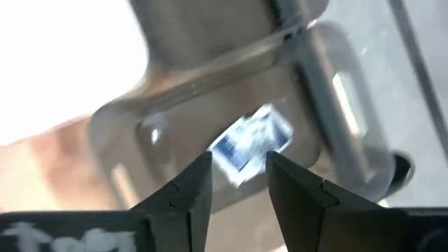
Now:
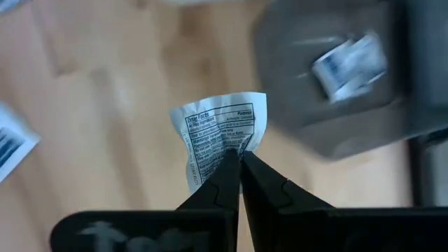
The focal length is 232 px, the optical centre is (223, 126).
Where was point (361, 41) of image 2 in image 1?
[259, 112]
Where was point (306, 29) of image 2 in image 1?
[191, 117]
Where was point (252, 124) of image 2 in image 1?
out of view
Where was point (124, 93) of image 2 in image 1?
hidden
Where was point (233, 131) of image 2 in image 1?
out of view
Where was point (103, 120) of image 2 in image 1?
out of view
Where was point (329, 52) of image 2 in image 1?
[221, 136]
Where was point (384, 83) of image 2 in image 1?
[300, 147]
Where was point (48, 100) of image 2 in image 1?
out of view
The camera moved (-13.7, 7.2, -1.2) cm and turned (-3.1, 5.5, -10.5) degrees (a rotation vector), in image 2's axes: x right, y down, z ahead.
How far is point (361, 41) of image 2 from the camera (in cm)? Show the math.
Same point in image 1: (259, 112)
Lens distortion: small
Corrected for the turn = (259, 112) rotated by (3.1, -5.5, 10.5) degrees = (240, 104)
Disparity in x = 240 - 361 = -121 px
Pixels from centre = 240 - 223 = 17 px
Depth = (focal length * move right - pixels from centre * move ahead) / disparity = (232 * (-13.7) - 17 * (-1.2)) / (-121) = (-3178.4 - (-20.4)) / (-121) = -3158 / (-121) = 26.1 cm
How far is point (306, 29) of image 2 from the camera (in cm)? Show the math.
Same point in image 1: (191, 117)
Lens distortion: small
Corrected for the turn = (191, 117) rotated by (3.1, -5.5, 10.5) degrees = (171, 96)
Disparity in x = 171 - 306 = -135 px
Pixels from centre = 171 - 223 = -52 px
Depth = (focal length * move right - pixels from centre * move ahead) / disparity = (232 * (-13.7) - (-52) * (-1.2)) / (-135) = (-3178.4 - 62.4) / (-135) = -3240.8 / (-135) = 24.0 cm
